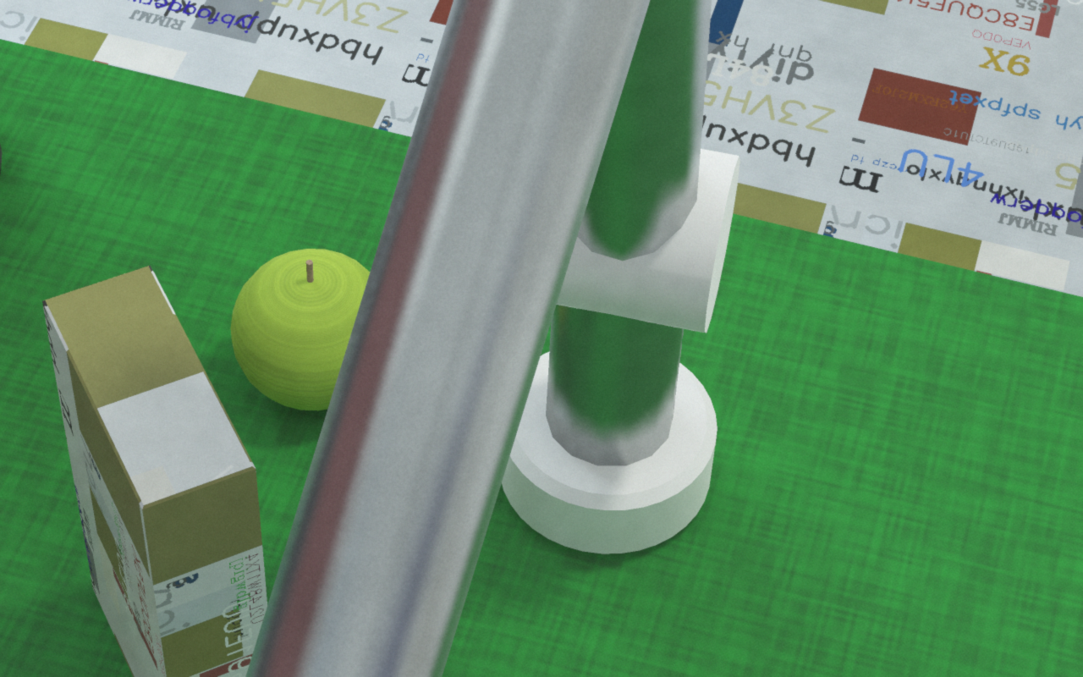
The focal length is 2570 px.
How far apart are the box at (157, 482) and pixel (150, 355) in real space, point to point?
Close to 4.9 cm.
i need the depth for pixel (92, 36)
Its depth is about 200.7 cm.
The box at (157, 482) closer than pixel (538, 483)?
yes
